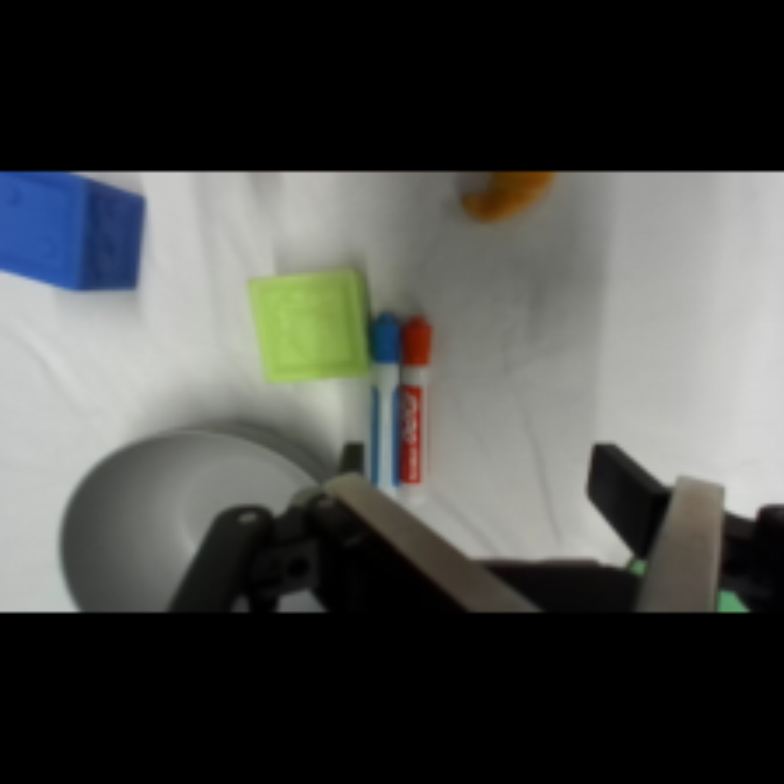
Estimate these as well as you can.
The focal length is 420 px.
<question>After swapping the positions of the blue block seen at (x=61, y=229) and the green cube seen at (x=313, y=327) in an editor, which side of the green cube seen at (x=313, y=327) is the blue block seen at (x=61, y=229) on, right or left?</question>
<answer>right</answer>
<question>To centre the grey bowl seen at (x=131, y=533), which direction would be counterproductive to pan, left or right?</question>
<answer>right</answer>
<question>From the camera's viewpoint, should the green cube seen at (x=313, y=327) be moved right or left to close the sideways gap to the blue block seen at (x=61, y=229)?</question>
<answer>left</answer>
